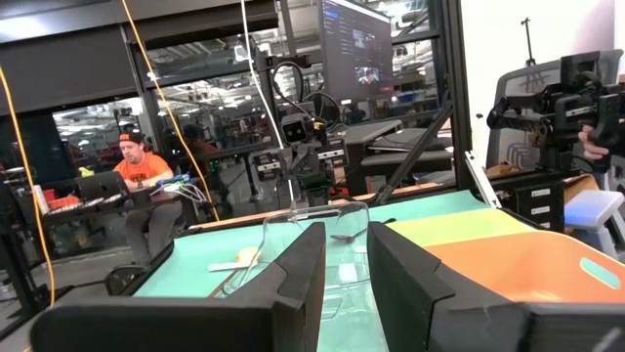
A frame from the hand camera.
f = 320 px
<question>Camera-to-pixel <526, 234> range?</question>
<answer>0.370 m</answer>
<question>Now determine: pixel <64, 156> or pixel <576, 255>, which is farther from the camera?</question>
<answer>pixel <64, 156></answer>
<question>In this picture, how far from the camera is pixel <353, 193>?</question>
<answer>1.179 m</answer>
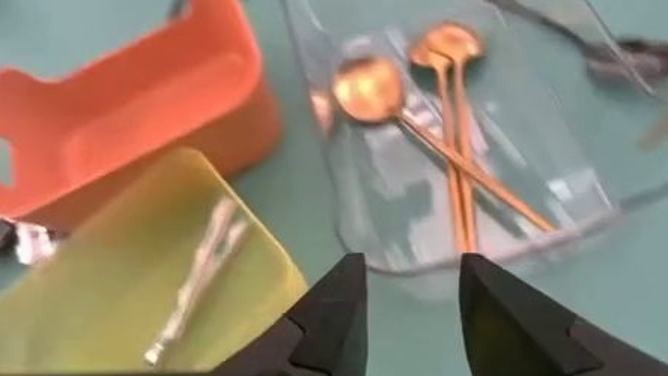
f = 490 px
<question>Camera-to-pixel <419, 218> range?</question>
<answer>0.320 m</answer>
<question>Now determine: pixel <175, 113> or pixel <530, 94>, which is farther from the camera?</question>
<answer>pixel <175, 113></answer>
<question>In this picture, how far from the camera is pixel <381, 35>?</question>
<answer>0.398 m</answer>
